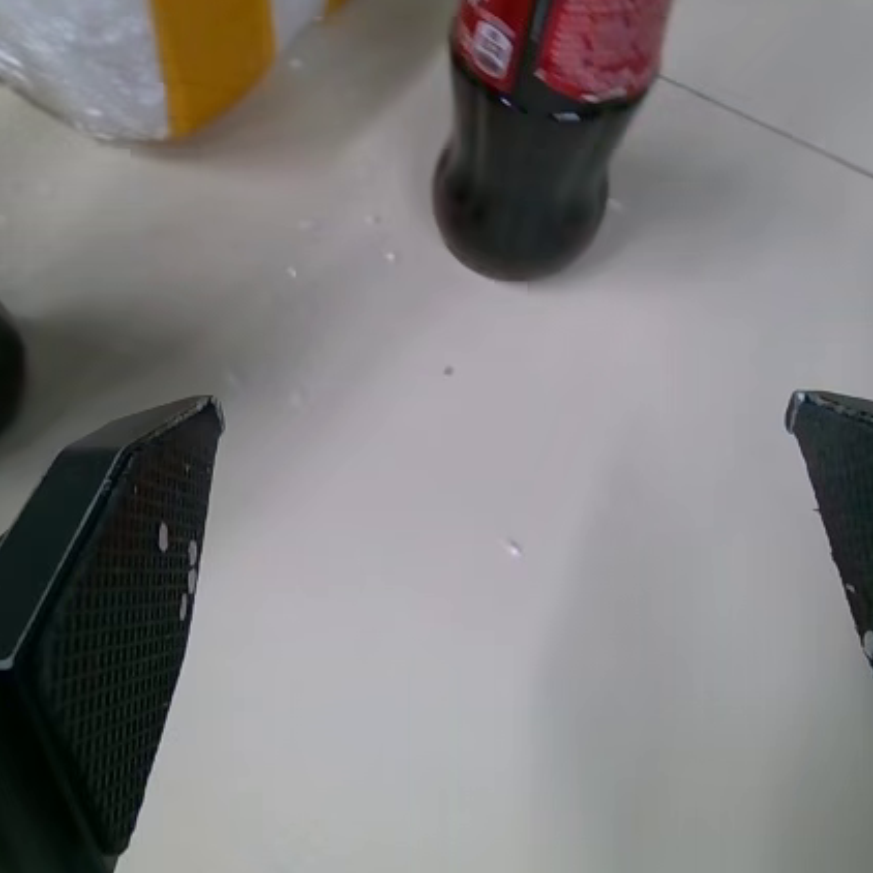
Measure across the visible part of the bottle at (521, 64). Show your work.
True size ≈ 5.2 cm
Edges: (452, 49), (646, 92)
Size in pixels = √((646 - 452)² + (92 - 49)²) = 199 px
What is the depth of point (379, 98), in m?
0.319
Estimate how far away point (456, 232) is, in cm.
27.4
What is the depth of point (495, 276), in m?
0.278
